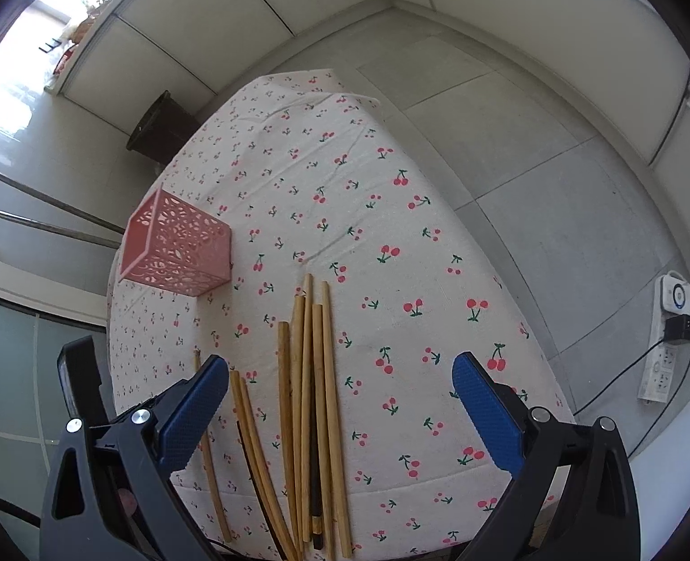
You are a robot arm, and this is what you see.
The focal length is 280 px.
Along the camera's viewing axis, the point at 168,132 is 709 mm out.
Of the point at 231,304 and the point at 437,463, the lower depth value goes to the point at 437,463.
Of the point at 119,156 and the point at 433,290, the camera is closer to the point at 433,290.
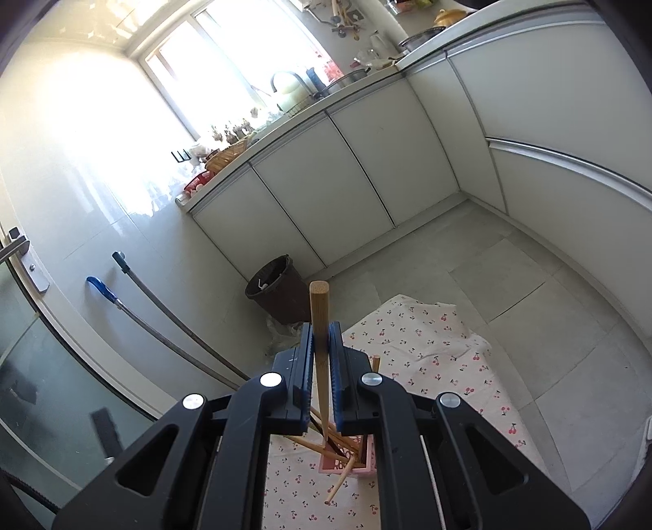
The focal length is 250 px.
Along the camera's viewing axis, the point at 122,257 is 550 mm out.
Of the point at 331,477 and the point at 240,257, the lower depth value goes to the point at 331,477.
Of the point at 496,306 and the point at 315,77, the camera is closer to the point at 496,306.
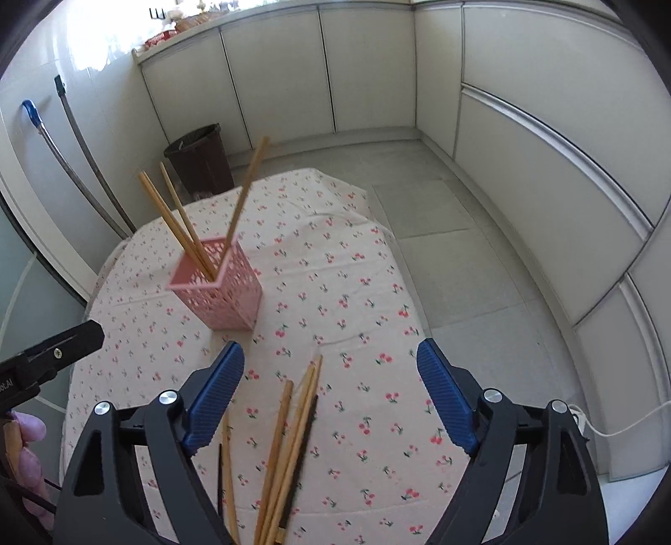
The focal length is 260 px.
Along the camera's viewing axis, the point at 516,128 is 455 mm out.
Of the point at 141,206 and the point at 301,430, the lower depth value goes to the point at 301,430.
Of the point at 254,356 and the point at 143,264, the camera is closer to the point at 254,356.
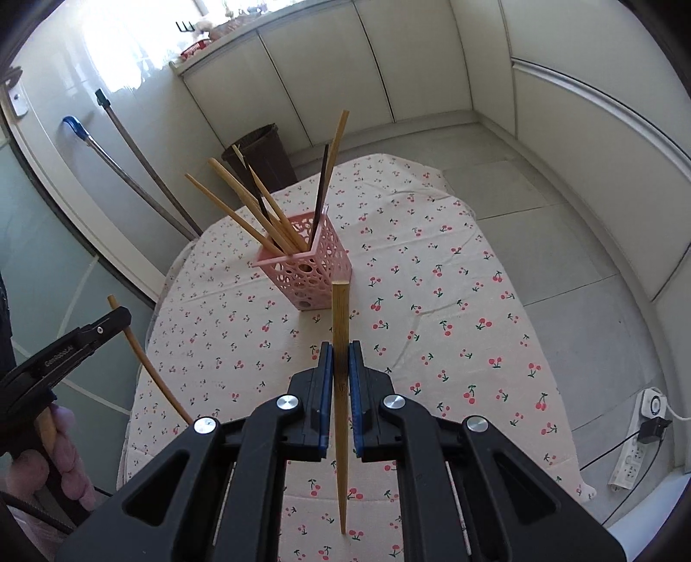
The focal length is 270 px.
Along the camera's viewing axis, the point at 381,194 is 426 mm out.
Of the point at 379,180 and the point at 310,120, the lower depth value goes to the point at 379,180.
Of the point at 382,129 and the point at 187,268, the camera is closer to the point at 187,268.
